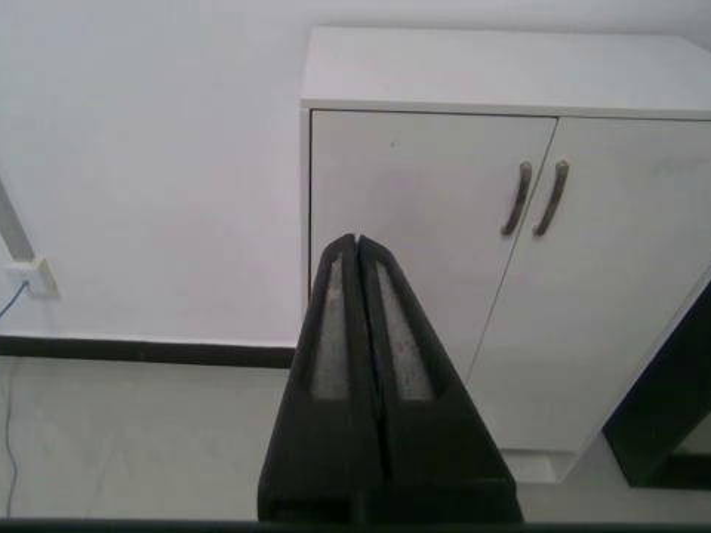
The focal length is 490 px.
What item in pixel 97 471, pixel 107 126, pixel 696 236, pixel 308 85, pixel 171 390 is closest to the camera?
pixel 308 85

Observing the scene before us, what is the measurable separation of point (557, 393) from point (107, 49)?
927 millimetres

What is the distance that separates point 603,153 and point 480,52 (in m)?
0.213

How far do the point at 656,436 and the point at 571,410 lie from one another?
0.756 feet

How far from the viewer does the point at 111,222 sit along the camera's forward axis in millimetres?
950

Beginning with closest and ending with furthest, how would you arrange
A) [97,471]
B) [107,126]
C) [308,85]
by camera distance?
[308,85] → [107,126] → [97,471]

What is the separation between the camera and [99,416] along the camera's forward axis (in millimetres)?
1104

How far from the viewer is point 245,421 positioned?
1.128m

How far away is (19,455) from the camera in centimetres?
102.5

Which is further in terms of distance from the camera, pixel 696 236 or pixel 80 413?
pixel 80 413

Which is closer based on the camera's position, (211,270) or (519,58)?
(519,58)

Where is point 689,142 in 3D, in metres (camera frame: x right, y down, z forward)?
(0.358, -0.133, 0.552)

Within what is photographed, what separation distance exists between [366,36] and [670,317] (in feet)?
1.933

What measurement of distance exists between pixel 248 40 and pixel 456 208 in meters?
0.427

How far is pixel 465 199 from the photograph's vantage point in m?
0.586

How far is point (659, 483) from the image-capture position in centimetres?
111.8

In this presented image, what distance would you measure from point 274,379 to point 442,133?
0.856 metres

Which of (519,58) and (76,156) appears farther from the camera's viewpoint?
(76,156)

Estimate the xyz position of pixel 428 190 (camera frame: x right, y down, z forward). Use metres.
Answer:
(0.083, -0.088, 0.574)

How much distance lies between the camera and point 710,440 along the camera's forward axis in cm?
102.6

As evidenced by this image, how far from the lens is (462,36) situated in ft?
2.341

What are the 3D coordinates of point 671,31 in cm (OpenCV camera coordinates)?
(47.7, -35.6, 77.7)

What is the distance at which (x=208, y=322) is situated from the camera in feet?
3.757
